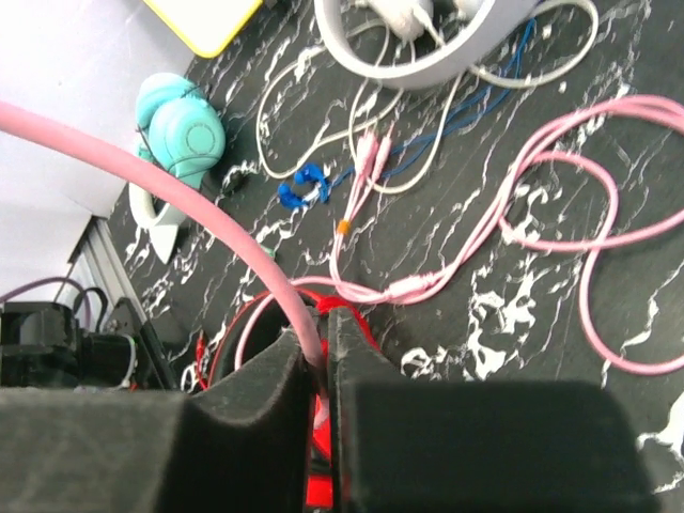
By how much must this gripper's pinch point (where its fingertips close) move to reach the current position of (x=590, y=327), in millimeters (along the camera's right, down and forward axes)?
(144, 20, 105)

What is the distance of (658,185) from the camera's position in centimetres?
25.3

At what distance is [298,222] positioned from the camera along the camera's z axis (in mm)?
437

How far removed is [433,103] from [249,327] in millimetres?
239

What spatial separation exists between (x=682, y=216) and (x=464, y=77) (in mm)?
190

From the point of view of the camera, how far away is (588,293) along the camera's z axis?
26.2 centimetres

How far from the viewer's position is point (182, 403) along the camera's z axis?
0.034 meters

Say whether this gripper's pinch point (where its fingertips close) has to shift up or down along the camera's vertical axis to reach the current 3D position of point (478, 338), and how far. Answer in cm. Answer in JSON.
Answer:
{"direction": "down", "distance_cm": 3.4}

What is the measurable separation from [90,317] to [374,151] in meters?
0.527

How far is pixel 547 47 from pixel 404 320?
215mm

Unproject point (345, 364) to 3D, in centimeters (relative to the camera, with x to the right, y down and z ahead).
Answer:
(0.1, 2.2, 9.2)

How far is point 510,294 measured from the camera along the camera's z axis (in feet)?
0.956

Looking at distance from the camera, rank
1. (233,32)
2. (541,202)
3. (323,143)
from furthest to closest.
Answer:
(233,32), (323,143), (541,202)

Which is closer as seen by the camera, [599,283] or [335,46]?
[599,283]

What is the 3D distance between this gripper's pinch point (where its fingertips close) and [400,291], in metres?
0.184

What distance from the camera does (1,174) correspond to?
2.144 ft

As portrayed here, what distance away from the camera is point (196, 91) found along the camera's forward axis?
569 mm

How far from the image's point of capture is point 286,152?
477 millimetres

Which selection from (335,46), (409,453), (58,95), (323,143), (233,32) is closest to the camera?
(409,453)

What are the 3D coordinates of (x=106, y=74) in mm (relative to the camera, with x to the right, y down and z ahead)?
(-333, -258, 657)

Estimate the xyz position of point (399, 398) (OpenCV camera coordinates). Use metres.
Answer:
(0.004, 0.010, 0.034)

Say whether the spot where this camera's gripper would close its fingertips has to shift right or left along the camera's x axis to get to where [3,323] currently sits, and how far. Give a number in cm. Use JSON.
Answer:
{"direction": "left", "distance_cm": 31.9}

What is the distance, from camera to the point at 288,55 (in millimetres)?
523

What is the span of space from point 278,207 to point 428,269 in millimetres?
188

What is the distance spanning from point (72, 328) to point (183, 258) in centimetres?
13.8
